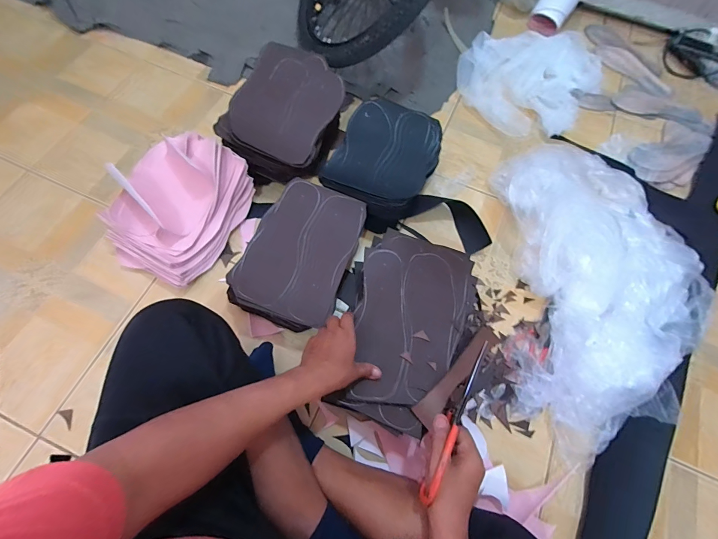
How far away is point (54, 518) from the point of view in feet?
0.715

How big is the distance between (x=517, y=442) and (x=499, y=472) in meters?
0.066

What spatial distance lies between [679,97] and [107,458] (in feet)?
4.686

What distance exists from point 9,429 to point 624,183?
1306 mm

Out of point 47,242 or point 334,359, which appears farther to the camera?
point 47,242

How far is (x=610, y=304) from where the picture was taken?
24.61 inches

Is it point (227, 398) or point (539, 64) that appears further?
point (539, 64)

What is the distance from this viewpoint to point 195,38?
90.5 centimetres

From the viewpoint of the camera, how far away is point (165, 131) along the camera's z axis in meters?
0.794

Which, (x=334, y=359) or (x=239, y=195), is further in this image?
(x=239, y=195)

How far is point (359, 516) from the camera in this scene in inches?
18.22

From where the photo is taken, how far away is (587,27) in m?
1.044

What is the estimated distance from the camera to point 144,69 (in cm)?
87.9

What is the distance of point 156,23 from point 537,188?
3.431ft

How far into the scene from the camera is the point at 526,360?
0.616m

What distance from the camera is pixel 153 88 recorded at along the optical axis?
0.851 metres

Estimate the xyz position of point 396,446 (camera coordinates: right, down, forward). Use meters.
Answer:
(0.064, 0.299, 0.572)

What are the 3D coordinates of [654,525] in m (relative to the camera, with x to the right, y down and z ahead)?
(0.473, 0.411, 0.543)

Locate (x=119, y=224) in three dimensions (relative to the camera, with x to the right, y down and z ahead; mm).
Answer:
(-442, -83, 624)

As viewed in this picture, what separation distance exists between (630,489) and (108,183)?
3.806 feet

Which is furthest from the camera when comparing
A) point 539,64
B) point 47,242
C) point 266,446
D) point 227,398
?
point 539,64

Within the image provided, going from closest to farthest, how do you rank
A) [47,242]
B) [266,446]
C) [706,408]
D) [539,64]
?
[266,446]
[706,408]
[47,242]
[539,64]

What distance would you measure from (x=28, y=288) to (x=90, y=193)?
9.00 inches
